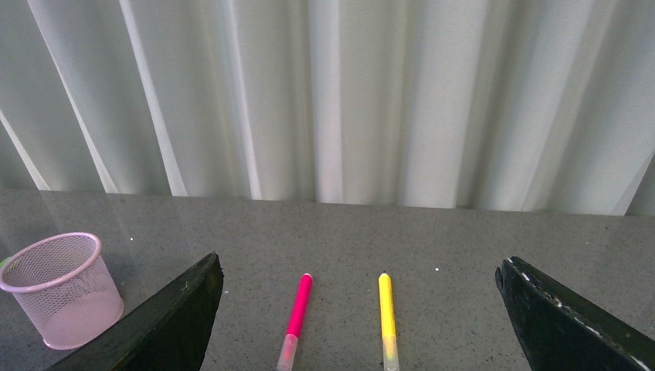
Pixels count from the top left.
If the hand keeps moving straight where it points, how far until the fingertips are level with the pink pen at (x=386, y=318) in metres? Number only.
0.197
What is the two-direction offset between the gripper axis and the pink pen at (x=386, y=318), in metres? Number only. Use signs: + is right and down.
0.056, 0.262
